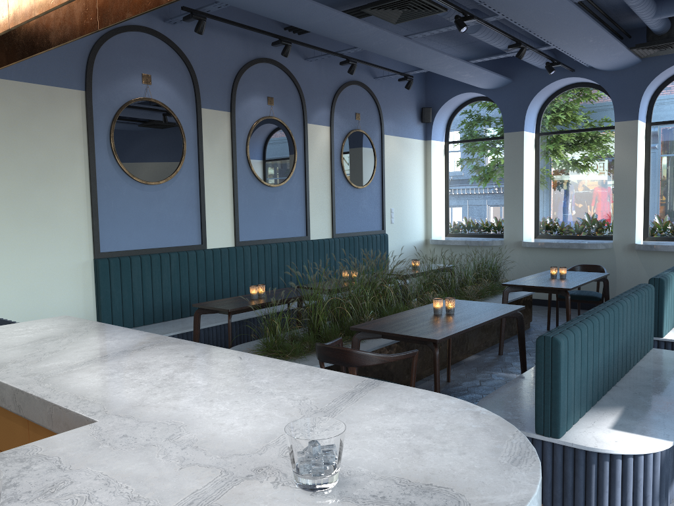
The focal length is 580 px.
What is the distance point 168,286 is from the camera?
598cm

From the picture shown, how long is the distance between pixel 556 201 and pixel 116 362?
8.51 metres

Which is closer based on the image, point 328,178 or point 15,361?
point 15,361

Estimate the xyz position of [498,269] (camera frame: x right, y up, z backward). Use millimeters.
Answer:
(2021, -202, -7301)

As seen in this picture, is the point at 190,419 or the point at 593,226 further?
the point at 593,226

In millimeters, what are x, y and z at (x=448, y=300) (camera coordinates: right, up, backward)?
(852, -360, -4460)

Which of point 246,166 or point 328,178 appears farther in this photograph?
point 328,178

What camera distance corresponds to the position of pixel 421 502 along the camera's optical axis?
0.97 m

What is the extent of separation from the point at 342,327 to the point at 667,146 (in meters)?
6.05

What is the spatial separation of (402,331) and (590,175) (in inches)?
247

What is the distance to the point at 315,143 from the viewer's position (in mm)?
7801

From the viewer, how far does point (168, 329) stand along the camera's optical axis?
560cm

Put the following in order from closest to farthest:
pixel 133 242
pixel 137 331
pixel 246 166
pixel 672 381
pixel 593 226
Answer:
pixel 137 331, pixel 672 381, pixel 133 242, pixel 246 166, pixel 593 226

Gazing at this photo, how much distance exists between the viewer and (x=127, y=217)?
224 inches

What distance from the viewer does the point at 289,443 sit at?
102 centimetres

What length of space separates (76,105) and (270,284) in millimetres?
2972

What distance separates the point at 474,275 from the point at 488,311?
2.34 meters

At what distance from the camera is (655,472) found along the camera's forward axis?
2755 millimetres

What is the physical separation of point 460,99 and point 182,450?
9.48m

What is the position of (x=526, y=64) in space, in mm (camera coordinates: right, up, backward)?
(2872, 2862, -8858)

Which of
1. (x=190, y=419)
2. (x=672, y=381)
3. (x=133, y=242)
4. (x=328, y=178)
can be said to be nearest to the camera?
(x=190, y=419)

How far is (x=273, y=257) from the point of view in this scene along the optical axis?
7146 mm

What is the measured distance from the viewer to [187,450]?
1.21m
